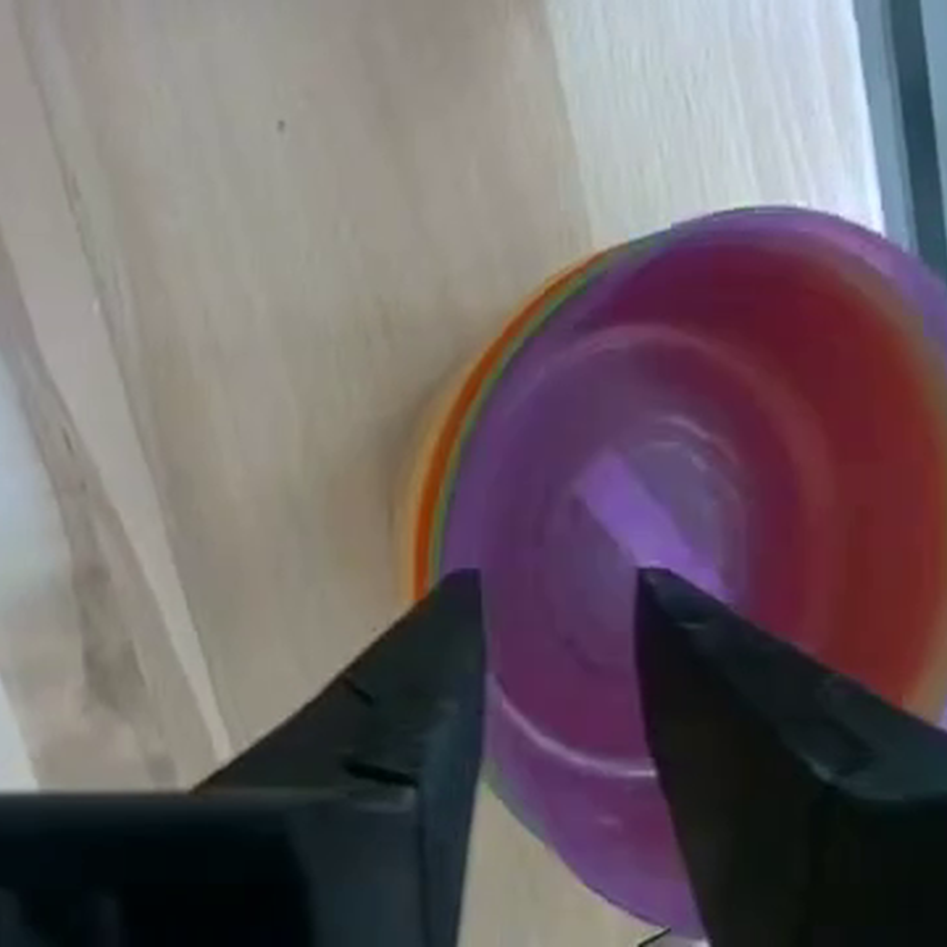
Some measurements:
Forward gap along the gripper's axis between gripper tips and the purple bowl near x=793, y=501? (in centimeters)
8.1
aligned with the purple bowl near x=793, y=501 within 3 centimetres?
nope
